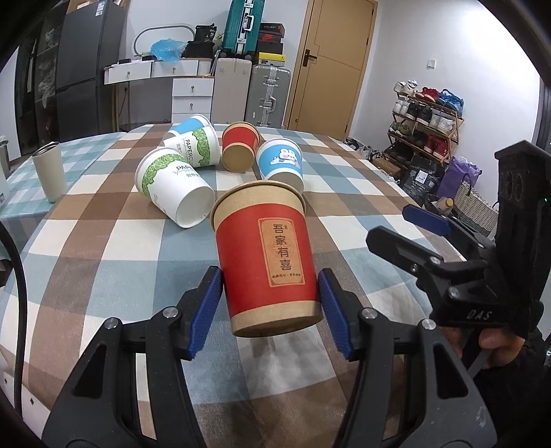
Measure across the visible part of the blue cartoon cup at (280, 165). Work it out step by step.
Real size ≈ 7.1 cm
Opposite edges: (258, 167), (302, 164)
Size in the image = √((302 - 258)² + (167 - 164)²) = 44 px
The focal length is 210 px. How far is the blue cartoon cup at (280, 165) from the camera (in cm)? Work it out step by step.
Distance = focal length · real size / size in the image = 210 · 7.1 / 44 = 33.9 cm
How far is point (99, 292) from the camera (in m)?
0.15
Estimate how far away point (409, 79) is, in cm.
176.2
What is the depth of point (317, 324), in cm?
18.0
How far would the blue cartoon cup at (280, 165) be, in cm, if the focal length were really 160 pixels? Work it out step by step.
Distance = focal length · real size / size in the image = 160 · 7.1 / 44 = 25.8 cm
